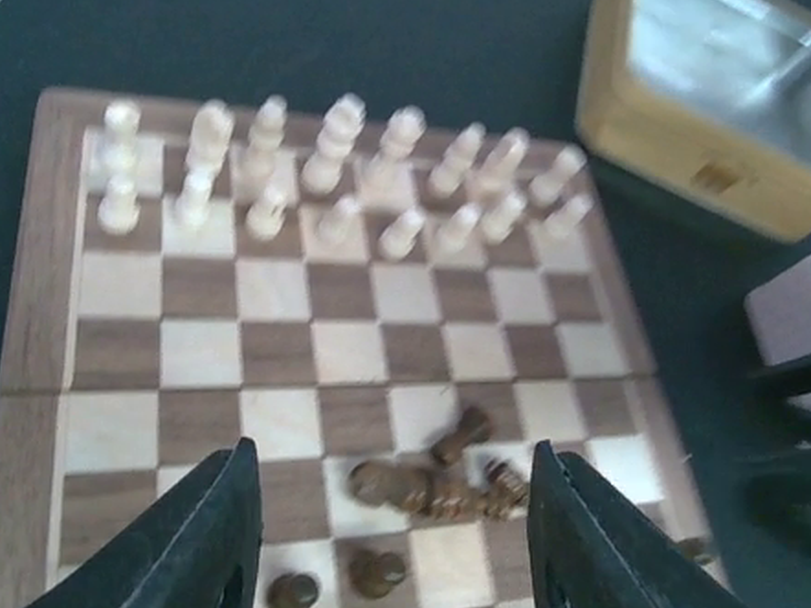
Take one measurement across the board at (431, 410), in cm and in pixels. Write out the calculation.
Real size ≈ 29.2 cm
Opposite edges: (1, 362), (678, 439)
Size in pixels = sqrt((678 - 1)^2 + (439 - 362)^2) = 681 px
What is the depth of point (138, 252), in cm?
29.6
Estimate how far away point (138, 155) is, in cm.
31.8
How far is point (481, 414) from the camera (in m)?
0.302
